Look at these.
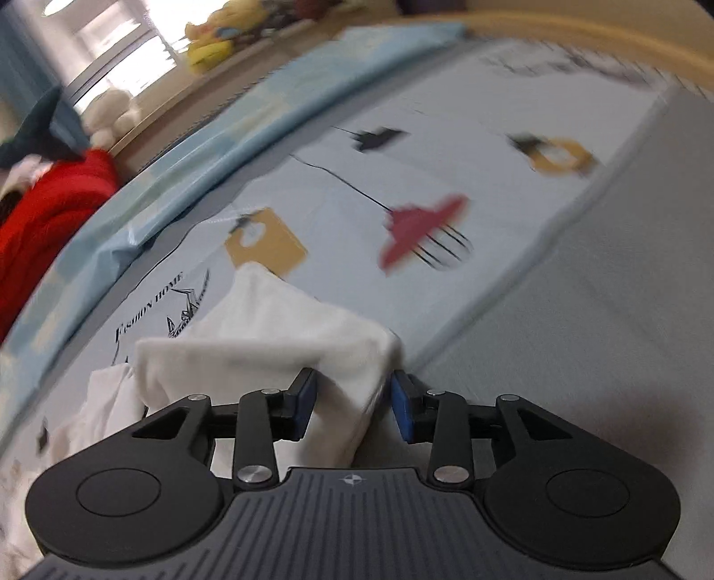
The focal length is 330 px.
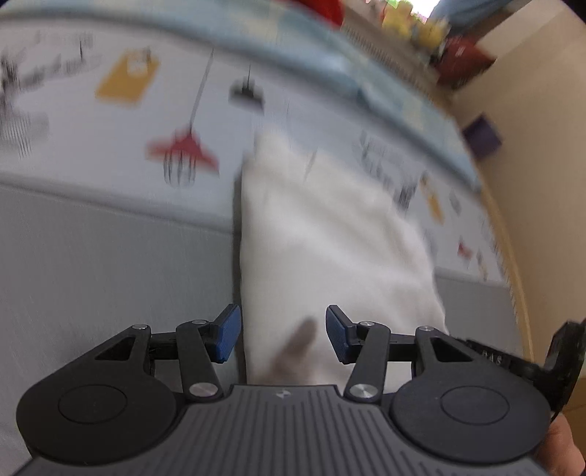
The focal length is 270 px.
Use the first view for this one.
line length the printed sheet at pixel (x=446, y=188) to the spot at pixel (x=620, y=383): 0.154 metres
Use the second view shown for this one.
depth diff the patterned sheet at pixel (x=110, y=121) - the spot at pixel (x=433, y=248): -0.232 metres
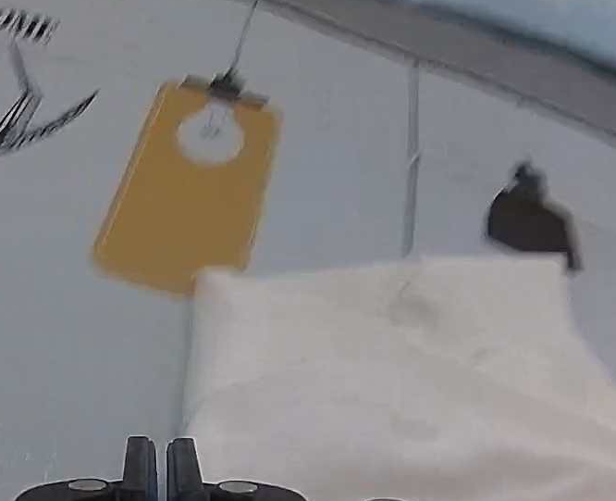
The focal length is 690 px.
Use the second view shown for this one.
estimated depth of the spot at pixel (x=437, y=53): 1.023 metres
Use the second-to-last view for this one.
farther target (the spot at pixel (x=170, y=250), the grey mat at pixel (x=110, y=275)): the spot at pixel (x=170, y=250)
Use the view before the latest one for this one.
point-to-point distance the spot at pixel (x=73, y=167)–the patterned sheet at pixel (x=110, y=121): 0.069 metres
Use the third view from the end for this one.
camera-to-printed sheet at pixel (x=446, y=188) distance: 0.201 metres
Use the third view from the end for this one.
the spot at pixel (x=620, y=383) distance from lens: 0.094 metres
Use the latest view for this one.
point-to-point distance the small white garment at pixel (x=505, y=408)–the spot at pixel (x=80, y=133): 0.210 metres
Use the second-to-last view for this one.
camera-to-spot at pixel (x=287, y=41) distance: 0.465 metres
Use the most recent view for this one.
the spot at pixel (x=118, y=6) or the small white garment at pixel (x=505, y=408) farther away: the spot at pixel (x=118, y=6)
